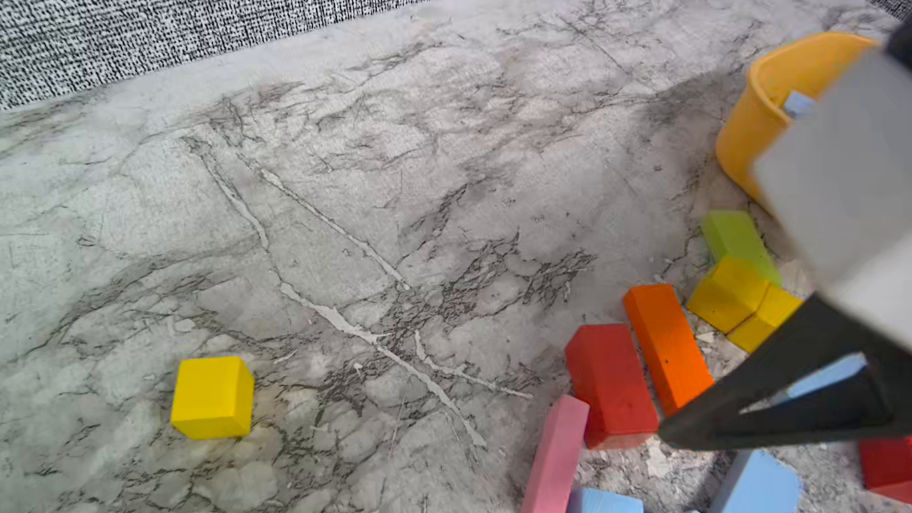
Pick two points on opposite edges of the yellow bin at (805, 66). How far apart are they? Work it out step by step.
Physical size ≈ 13.5 cm
Edge pixels: (727, 174), (829, 32)
Apparent size = √((829 - 727)² + (174 - 32)²) = 175 px
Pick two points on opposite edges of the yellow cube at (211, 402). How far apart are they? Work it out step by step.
Physical size ≈ 3.8 cm
Edge pixels: (209, 438), (215, 357)
Apparent size = √((215 - 209)² + (438 - 357)²) = 81 px
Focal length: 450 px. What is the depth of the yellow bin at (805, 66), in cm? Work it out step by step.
Distance = focal length · physical size / apparent size = 450 · 13.5 / 175 = 34.7 cm
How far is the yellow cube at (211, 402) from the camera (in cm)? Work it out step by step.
Distance = focal length · physical size / apparent size = 450 · 3.8 / 81 = 21.1 cm
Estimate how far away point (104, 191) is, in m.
0.299
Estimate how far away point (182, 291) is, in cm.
26.9
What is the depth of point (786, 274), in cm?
31.5
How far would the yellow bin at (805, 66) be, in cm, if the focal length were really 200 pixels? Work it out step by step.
Distance = focal length · physical size / apparent size = 200 · 13.5 / 175 = 15.4 cm
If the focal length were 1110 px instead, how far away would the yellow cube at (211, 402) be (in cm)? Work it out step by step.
Distance = focal length · physical size / apparent size = 1110 · 3.8 / 81 = 52.1 cm
